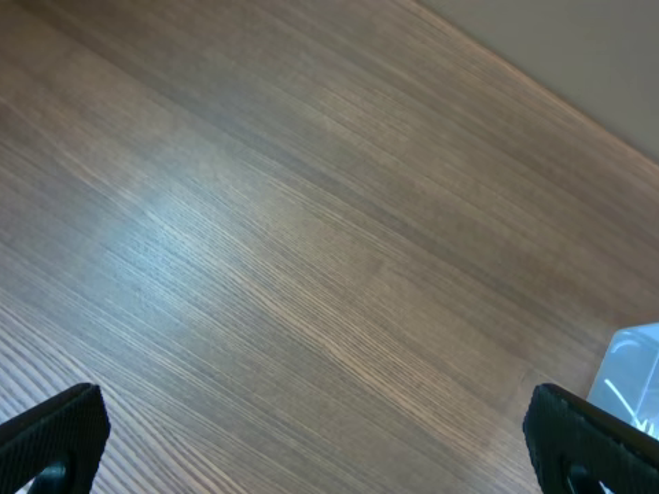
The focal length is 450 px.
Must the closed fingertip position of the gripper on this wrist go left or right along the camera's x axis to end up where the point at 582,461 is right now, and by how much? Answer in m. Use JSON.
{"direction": "right", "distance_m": 0.047}

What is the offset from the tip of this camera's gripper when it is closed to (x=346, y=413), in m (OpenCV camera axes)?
(0.017, 0.106, 0.279)

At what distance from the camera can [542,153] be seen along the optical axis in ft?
1.567

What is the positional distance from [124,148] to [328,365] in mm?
272

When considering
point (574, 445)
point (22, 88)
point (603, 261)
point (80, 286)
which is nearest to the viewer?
point (574, 445)

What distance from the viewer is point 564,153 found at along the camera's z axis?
1.580 ft

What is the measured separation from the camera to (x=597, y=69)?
0.455 metres

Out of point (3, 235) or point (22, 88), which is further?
point (22, 88)

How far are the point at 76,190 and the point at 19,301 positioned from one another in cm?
10.5

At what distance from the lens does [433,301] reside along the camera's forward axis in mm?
413

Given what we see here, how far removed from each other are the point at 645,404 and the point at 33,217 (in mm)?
521

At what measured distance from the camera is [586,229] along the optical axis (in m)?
0.459

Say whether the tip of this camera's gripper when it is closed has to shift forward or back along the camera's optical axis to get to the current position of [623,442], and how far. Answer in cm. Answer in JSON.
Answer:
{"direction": "back", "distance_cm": 2.7}

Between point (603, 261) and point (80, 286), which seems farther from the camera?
point (603, 261)

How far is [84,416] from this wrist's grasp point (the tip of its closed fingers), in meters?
0.046

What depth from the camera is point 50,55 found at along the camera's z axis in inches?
16.65

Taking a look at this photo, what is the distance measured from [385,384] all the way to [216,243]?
0.194 metres

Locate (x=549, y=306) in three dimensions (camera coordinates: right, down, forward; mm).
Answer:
(211, 57, 430)

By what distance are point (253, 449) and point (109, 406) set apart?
12.0cm

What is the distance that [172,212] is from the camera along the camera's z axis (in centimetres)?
39.9

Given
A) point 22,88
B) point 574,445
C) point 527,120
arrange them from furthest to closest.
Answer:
point 527,120 → point 22,88 → point 574,445

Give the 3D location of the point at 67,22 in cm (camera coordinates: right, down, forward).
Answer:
(-26.1, -22.4, 43.6)

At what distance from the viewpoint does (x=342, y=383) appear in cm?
38.1

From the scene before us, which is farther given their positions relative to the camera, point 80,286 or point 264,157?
point 264,157

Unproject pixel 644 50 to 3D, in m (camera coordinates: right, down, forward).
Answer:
(0.291, -0.182, 0.414)

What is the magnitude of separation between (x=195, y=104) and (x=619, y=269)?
1.491 feet

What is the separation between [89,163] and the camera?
39.9 cm
